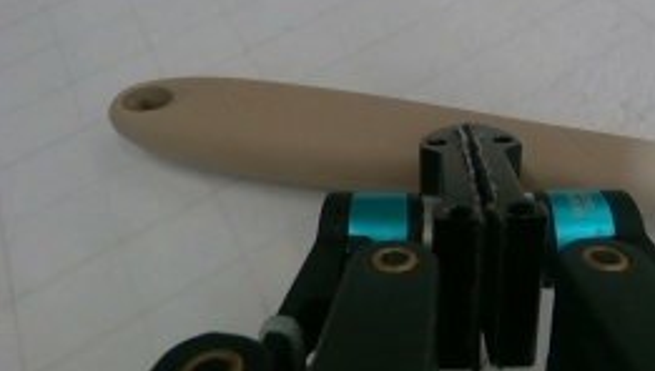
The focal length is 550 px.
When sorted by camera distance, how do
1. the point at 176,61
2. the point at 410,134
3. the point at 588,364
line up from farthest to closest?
the point at 176,61 → the point at 410,134 → the point at 588,364

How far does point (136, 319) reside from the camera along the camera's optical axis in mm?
122

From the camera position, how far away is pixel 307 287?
0.249 feet

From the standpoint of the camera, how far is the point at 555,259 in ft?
0.227

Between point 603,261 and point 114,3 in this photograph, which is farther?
point 114,3

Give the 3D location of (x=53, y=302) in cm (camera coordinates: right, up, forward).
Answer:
(-5.8, -2.5, 12.9)

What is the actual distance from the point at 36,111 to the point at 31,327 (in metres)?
0.064

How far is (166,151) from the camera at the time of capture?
12.8 cm

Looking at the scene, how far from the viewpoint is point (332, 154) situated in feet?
0.341

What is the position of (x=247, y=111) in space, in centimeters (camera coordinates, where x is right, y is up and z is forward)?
(-1.6, 1.5, 11.6)

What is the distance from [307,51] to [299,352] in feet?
0.326

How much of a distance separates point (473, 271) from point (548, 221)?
13 millimetres

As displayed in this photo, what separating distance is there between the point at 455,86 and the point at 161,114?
0.068 meters

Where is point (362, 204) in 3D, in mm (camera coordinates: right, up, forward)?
(6, -3, 83)

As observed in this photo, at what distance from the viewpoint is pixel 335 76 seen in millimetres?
144

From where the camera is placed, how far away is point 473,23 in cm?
14.3

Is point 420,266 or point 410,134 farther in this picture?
point 410,134

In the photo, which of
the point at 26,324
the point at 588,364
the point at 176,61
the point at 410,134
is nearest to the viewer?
the point at 588,364

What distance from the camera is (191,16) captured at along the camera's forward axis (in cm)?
16.9

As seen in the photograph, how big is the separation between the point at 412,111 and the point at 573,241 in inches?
1.89

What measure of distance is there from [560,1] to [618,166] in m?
0.069

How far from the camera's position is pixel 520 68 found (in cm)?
13.2

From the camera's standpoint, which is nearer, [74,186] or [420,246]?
[420,246]
